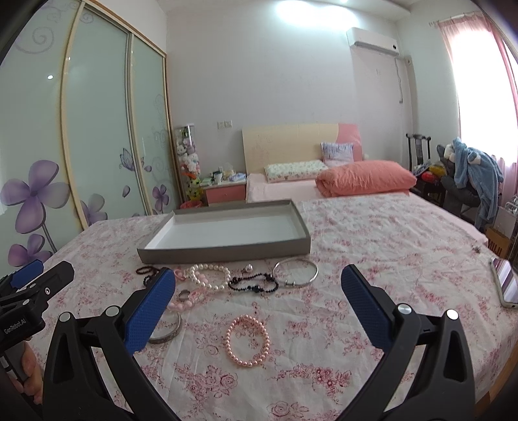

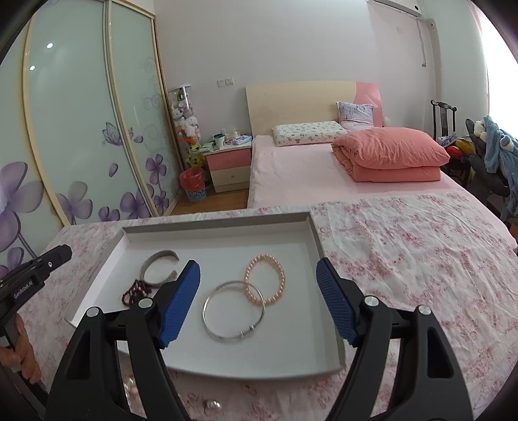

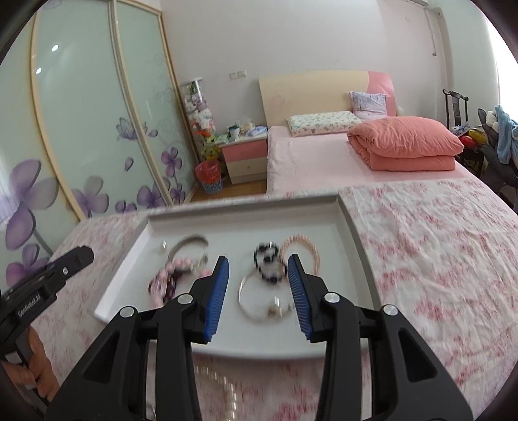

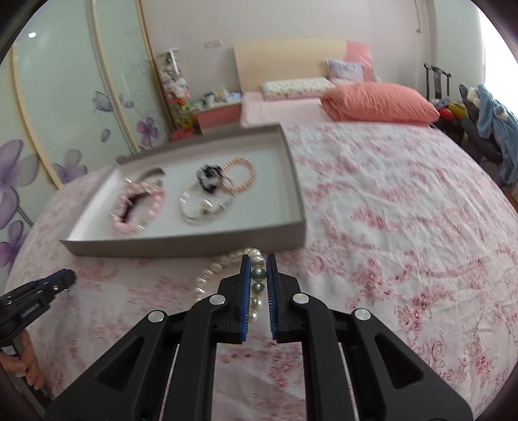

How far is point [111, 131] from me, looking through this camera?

roughly 107.6 cm

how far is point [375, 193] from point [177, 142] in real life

roughly 30.3 cm

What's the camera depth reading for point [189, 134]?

roughly 175.8 cm

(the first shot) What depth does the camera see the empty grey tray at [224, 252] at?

roughly 32.3 cm

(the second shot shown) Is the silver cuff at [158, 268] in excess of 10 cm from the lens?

yes

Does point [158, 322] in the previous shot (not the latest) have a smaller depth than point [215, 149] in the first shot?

yes

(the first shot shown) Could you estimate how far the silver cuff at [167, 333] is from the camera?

roughly 19.3 cm

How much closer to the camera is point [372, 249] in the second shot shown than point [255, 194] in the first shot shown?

143.4 cm

